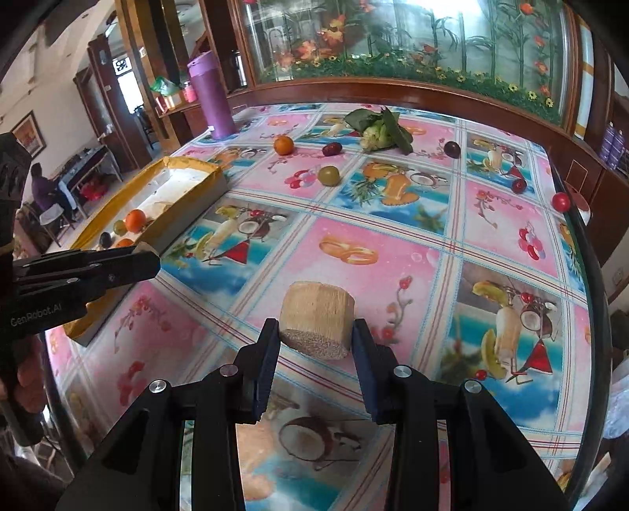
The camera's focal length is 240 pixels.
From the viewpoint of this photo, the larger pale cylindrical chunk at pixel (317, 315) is 10.3 centimetres away.
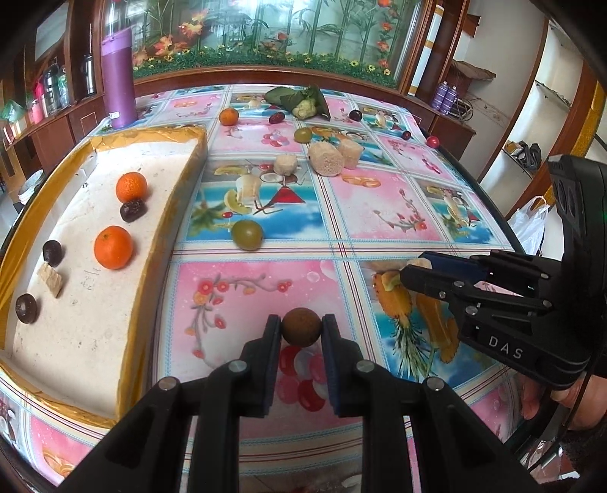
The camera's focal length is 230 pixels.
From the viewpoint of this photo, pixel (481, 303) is 9.7 centimetres away.
